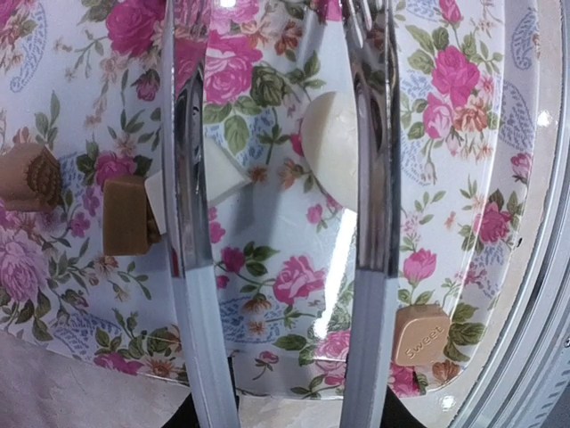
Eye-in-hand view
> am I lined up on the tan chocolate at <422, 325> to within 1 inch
nope
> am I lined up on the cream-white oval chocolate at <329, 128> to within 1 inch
nope
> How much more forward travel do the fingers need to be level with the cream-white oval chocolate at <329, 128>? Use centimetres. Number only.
2.8
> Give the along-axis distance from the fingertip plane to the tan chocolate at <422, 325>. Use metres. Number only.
0.020
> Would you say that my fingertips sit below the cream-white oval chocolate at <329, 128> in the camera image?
yep
